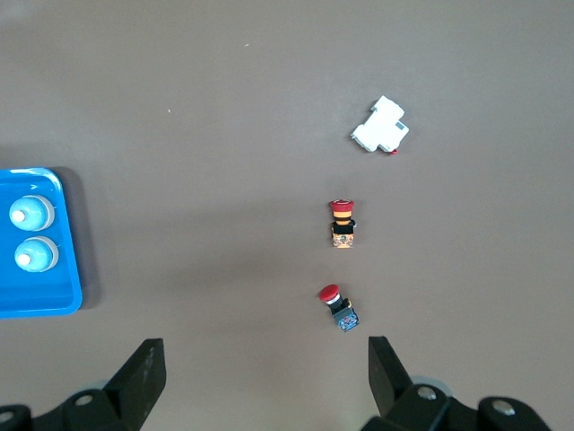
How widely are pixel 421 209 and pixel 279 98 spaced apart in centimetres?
30.1

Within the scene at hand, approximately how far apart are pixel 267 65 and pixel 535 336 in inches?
26.16

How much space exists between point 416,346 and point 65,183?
694 mm

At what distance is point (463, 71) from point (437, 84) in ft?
0.146

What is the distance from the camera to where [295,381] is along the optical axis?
653 mm

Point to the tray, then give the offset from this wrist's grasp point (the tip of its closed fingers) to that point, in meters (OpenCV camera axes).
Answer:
(53, 301), offset (-0.424, 0.096, 0.470)

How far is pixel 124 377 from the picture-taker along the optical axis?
4.58 inches

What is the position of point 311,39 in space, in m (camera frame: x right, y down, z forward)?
(0.036, -0.282, 0.548)

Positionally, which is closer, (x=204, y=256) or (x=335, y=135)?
(x=335, y=135)

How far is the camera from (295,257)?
2.005ft

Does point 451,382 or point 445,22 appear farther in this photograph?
point 451,382

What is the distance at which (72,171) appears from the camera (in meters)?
0.603

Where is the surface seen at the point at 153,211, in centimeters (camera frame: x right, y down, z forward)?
(-23.8, -1.0, 60.8)

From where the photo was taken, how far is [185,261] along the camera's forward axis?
24.47 inches

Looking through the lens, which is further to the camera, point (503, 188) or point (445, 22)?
point (503, 188)

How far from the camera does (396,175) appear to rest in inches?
22.79

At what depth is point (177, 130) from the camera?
583 mm

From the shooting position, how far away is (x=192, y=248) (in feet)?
2.022
